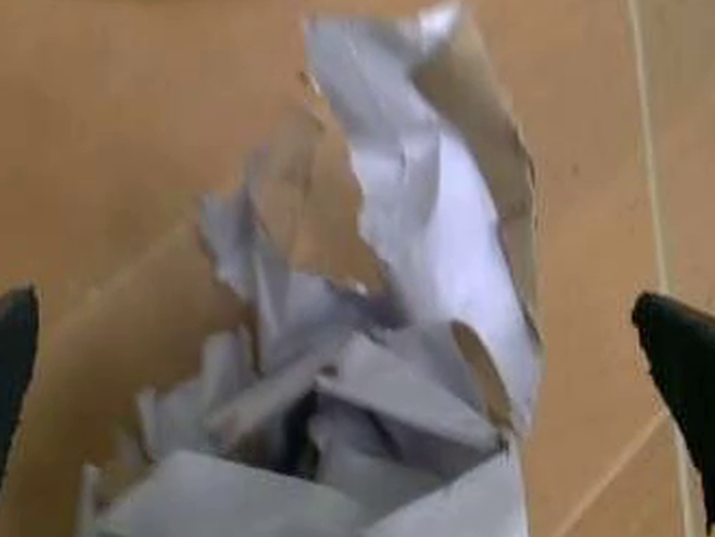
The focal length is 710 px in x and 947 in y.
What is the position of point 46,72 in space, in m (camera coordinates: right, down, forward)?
(-0.125, -0.059, 0.272)

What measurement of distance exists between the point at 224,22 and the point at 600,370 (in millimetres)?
173

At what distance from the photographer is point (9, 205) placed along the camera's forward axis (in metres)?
0.249

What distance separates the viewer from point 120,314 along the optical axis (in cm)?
23.7

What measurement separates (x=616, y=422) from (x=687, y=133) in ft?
0.317

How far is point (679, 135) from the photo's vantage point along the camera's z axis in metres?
0.283

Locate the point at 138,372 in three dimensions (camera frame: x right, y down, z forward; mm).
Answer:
(-73, 26, 228)

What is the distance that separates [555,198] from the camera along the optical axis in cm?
26.8

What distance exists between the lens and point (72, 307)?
237 millimetres

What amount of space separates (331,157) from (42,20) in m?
0.132

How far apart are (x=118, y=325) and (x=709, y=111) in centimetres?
22.9

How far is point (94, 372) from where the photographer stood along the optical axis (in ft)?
0.746

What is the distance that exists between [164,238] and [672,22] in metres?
0.213

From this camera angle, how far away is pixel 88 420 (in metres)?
0.221

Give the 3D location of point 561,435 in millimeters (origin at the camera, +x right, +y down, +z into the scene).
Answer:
(65, 40, 235)

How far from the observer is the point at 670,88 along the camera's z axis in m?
0.291

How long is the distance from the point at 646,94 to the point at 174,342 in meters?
0.193

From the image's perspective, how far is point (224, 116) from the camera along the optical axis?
270mm
